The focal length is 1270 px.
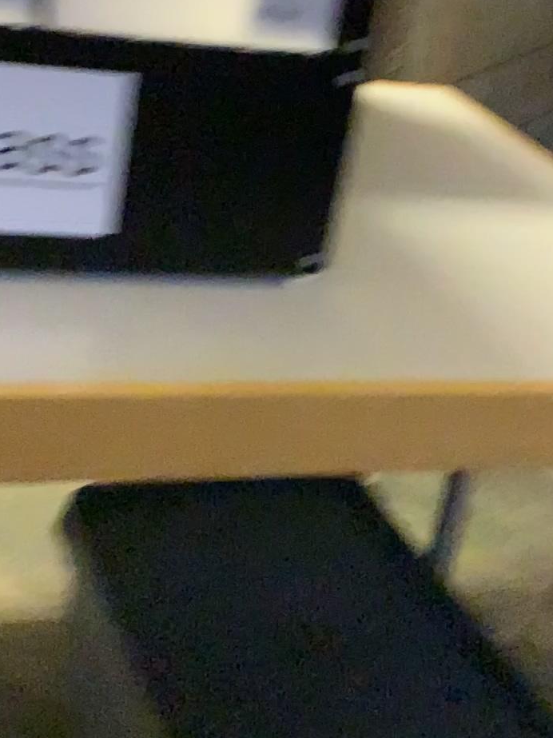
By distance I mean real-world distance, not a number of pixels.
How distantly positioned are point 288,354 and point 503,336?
205mm

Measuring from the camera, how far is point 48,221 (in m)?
0.95

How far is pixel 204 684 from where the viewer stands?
1225mm

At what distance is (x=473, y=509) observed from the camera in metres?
2.23

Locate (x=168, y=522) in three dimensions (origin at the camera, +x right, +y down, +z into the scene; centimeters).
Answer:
(-12, 17, 145)

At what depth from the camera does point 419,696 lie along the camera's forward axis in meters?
1.27

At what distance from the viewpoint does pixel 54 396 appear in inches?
33.2

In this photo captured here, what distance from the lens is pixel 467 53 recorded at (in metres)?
2.61

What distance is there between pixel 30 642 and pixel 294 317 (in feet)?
2.93

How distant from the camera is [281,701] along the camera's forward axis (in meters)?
1.23

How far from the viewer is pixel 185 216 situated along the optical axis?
0.99m

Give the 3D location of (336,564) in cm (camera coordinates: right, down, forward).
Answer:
(7, 21, 143)

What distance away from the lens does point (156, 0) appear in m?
0.90

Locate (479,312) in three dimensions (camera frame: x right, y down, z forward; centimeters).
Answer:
(17, -5, 107)
